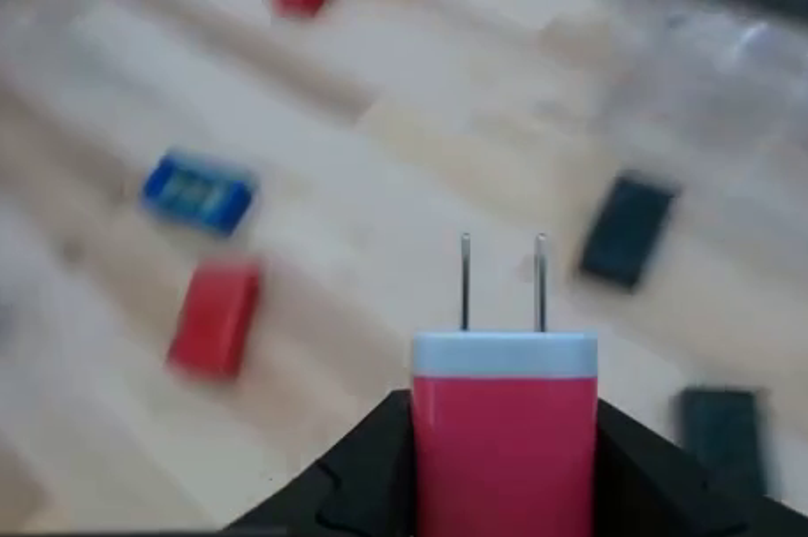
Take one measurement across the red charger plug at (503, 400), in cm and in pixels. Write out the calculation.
Real size ≈ 2.8 cm
Opposite edges: (412, 400), (594, 400)
Apparent size = 594 − 412 = 182 px
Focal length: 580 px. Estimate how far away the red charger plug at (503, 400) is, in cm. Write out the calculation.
Distance = focal length × real size ÷ apparent size = 580 × 2.8 ÷ 182 = 8.9 cm
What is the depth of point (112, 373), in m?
0.32
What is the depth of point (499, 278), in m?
0.32
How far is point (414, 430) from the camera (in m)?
0.09
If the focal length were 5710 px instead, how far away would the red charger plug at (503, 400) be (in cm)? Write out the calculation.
Distance = focal length × real size ÷ apparent size = 5710 × 2.8 ÷ 182 = 87.8 cm
